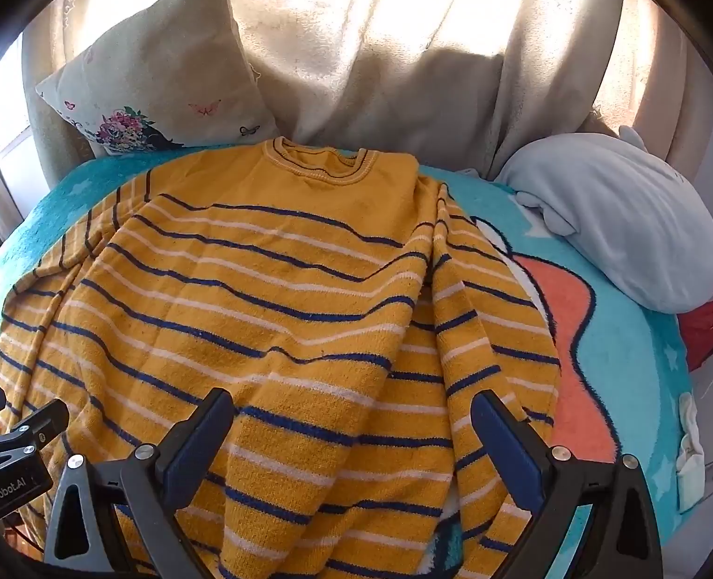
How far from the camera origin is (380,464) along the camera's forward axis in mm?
130

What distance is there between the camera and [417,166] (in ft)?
0.93

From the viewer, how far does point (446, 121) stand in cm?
38.6

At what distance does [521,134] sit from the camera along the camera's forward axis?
0.36 metres

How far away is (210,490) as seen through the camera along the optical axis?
0.342ft

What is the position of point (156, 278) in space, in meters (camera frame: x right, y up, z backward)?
(-0.156, 0.011, -0.187)

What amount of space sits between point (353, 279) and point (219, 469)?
146 mm

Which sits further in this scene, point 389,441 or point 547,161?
point 547,161

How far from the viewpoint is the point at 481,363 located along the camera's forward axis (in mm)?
159

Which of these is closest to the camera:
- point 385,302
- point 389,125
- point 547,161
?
point 385,302

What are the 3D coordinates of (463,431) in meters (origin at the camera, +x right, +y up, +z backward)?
(0.059, -0.077, -0.137)

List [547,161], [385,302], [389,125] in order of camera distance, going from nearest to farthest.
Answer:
1. [385,302]
2. [547,161]
3. [389,125]

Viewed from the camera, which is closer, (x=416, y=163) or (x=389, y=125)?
(x=416, y=163)

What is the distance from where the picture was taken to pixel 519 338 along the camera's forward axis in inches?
7.23

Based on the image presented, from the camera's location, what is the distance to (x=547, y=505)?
4.5 centimetres

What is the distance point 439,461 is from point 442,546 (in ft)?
0.18

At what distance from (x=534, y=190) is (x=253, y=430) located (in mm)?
398

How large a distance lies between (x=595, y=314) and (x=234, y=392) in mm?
335

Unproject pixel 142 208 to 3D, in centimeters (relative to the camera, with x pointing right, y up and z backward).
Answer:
(-21.0, 8.4, -22.0)

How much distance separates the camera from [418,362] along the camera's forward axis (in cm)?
17.0

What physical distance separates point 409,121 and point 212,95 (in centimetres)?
29.4

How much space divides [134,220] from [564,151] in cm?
49.2

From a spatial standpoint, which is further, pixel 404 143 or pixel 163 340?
pixel 404 143
